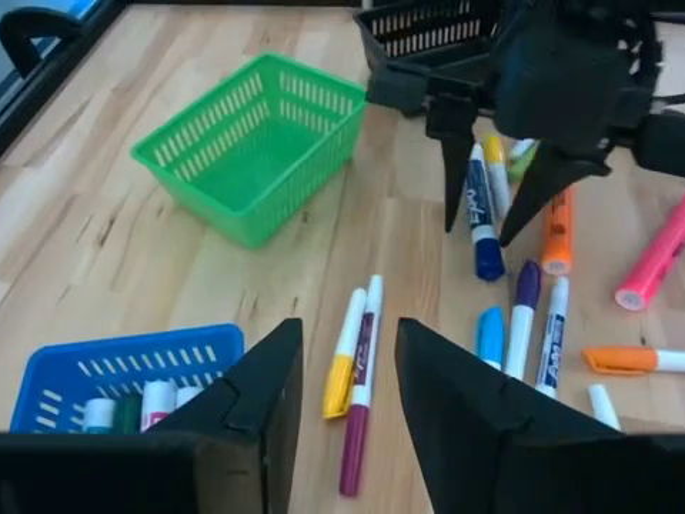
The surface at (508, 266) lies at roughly 13 inches from the camera.
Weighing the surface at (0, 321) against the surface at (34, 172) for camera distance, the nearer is the surface at (0, 321).
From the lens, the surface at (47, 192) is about 15 inches away.
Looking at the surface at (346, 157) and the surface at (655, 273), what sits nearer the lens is the surface at (655, 273).
